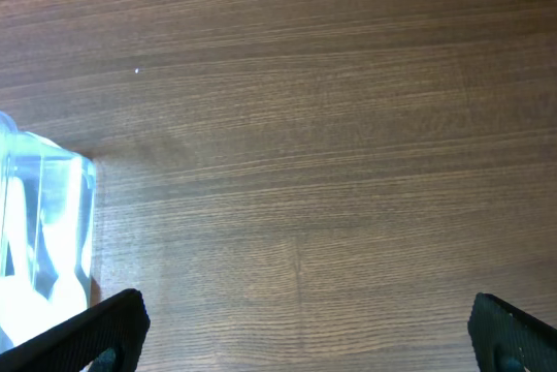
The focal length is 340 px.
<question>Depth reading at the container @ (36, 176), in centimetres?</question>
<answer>Around 30.9 centimeters.</answer>
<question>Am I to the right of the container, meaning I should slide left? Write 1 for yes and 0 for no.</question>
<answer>1</answer>
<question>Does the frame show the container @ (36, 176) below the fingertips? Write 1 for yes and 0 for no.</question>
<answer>0.</answer>
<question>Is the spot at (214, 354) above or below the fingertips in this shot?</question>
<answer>Below.</answer>
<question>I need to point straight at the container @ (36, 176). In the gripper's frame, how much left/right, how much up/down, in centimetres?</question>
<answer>25.4 centimeters left, then 5.0 centimeters down.</answer>
